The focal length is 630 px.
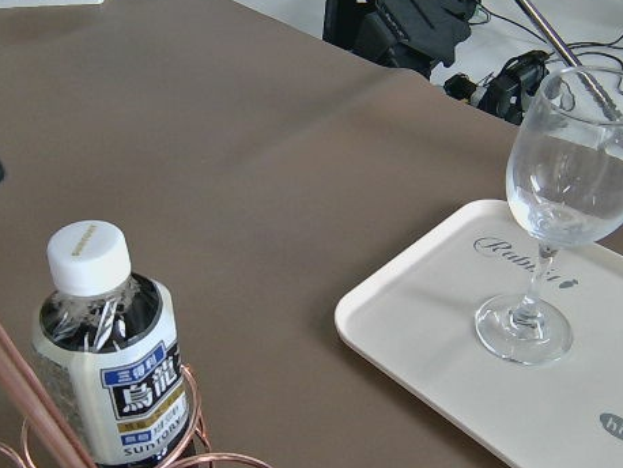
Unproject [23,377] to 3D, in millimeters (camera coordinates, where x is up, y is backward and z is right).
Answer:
(-26, -112, -53)

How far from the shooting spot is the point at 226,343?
0.475m

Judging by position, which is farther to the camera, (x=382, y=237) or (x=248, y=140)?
(x=248, y=140)

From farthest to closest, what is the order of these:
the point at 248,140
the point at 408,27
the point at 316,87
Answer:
the point at 408,27 > the point at 316,87 > the point at 248,140

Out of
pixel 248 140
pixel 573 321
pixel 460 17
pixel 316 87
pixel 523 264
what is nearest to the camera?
pixel 573 321

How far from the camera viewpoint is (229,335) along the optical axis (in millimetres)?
482

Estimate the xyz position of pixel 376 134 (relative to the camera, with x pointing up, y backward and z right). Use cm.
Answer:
(10.8, -69.2, 7.0)

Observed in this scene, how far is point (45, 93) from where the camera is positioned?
2.576ft

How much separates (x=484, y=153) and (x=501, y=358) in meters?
0.267

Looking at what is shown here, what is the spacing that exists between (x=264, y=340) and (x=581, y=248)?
0.909 feet

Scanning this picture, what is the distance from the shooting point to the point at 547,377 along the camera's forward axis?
1.468 ft

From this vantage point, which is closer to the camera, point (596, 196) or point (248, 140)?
point (596, 196)

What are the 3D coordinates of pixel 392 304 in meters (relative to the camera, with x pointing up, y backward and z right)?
(-0.056, -0.501, 0.064)

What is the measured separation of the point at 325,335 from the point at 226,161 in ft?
0.846

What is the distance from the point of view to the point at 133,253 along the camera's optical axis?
55.6cm

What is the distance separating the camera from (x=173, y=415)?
29.1 cm

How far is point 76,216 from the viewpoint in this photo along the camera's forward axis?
23.48 inches

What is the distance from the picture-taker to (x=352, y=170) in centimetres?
64.3

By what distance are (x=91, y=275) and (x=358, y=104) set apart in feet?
1.799

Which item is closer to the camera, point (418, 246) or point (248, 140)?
point (418, 246)

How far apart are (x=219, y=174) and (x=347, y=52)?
0.301 metres

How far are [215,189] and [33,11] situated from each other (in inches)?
23.07

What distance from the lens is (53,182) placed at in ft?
2.097
